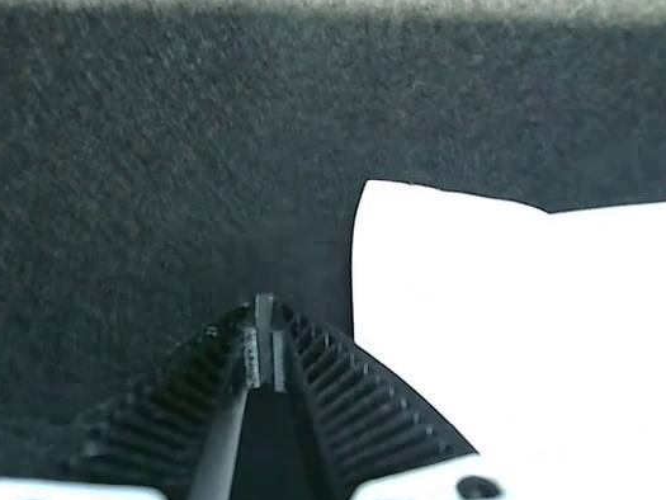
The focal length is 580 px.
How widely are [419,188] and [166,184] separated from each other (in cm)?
6.7

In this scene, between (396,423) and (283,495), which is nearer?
(396,423)

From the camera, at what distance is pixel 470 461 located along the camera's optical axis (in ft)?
0.272

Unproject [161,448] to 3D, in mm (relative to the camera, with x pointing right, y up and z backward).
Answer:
(-25, -29, -86)

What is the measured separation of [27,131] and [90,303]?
50 mm

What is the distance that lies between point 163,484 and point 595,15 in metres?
0.140

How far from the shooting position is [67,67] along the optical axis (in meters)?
0.148

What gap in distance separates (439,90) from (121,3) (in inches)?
3.31

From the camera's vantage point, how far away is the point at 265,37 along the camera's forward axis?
14.5cm

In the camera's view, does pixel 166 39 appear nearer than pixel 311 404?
No

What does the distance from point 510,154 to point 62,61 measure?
0.118 meters

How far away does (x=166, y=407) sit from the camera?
3.70 inches

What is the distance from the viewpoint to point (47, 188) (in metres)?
0.155

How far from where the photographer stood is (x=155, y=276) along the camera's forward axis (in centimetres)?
15.9

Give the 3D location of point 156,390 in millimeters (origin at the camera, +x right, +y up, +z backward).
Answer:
(-30, -24, -97)

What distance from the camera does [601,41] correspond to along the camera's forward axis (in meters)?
0.143

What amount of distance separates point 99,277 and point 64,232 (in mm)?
15

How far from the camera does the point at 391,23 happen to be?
0.144m

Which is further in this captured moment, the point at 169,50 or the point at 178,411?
the point at 169,50

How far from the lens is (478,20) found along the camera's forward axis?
0.143m

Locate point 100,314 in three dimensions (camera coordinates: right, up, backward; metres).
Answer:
(-0.065, -0.018, -0.162)
